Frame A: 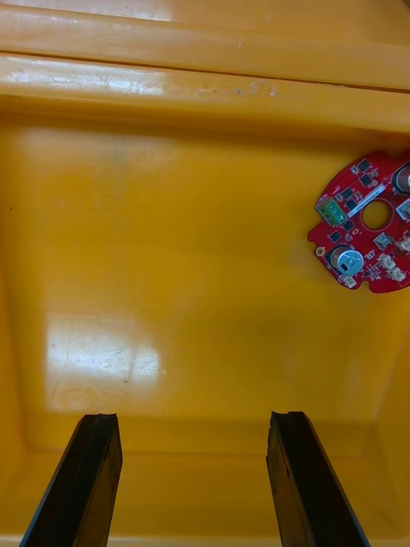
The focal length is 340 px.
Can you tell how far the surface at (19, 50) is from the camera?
5 in
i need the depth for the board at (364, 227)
9 in
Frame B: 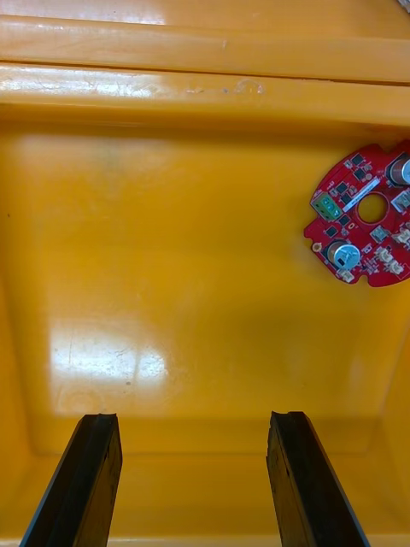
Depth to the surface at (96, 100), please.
5 in
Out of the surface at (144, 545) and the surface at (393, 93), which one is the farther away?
the surface at (144, 545)
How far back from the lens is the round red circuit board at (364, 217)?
9 in
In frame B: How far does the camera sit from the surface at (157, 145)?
8 in
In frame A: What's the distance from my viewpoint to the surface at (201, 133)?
8 in
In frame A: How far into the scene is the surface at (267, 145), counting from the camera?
8 in
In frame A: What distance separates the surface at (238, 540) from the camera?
10 in
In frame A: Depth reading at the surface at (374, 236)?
9 in
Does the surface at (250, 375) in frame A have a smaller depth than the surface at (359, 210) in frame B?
no
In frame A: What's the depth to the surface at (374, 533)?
10 in
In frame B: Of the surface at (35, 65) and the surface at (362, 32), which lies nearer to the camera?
the surface at (35, 65)
